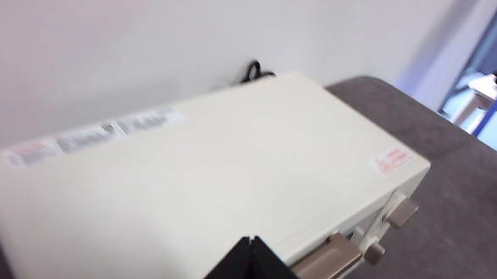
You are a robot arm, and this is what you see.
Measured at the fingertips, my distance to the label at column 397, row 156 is 31 cm.
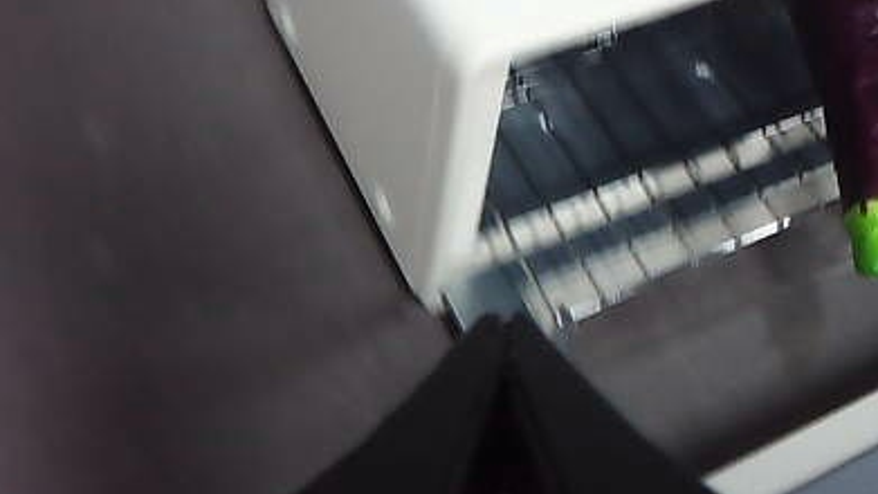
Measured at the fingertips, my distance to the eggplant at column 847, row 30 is 38 cm.
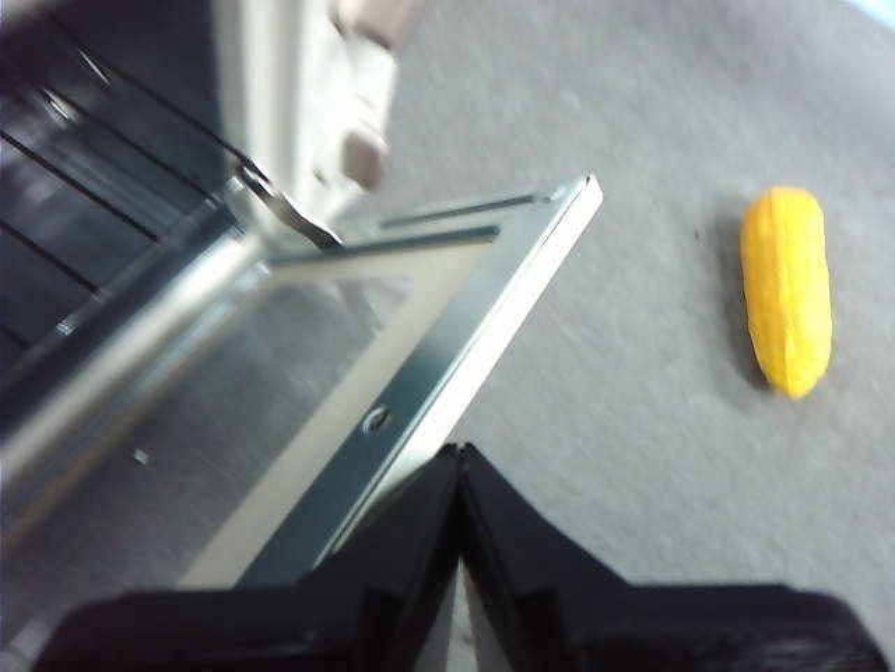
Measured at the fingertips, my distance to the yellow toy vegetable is 31 cm.
